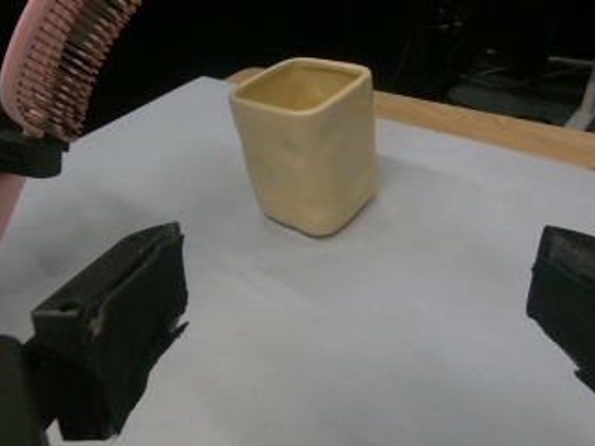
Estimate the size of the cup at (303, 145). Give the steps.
True size ~ 13.9 cm
Edges: (299, 58), (308, 234)
Apparent size = sqrt((308 - 299)**2 + (234 - 58)**2) = 176 px
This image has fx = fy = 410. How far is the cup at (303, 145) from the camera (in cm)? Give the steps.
Depth = focal length * true size / apparent size = 410 * 13.9 / 176 = 32.4 cm
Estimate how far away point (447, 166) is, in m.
0.371
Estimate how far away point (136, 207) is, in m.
0.390
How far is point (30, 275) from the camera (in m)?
0.336
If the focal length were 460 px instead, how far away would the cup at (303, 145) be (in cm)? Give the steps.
Depth = focal length * true size / apparent size = 460 * 13.9 / 176 = 36.3 cm
